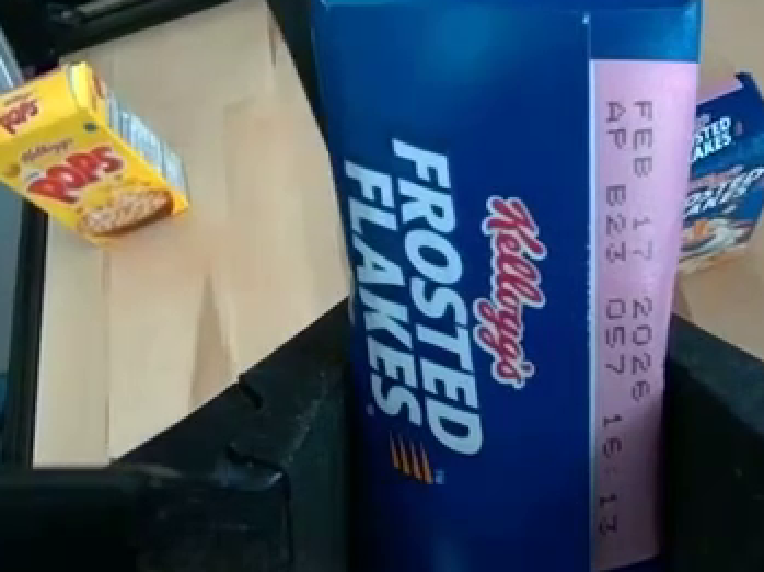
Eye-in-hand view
Could you tell me how long the yellow cereal box at (58, 141) is in the real world (cm)? 12.4
Of the two, the yellow cereal box at (58, 141) and the blue cereal box at (738, 136), which one is farther back? yellow cereal box
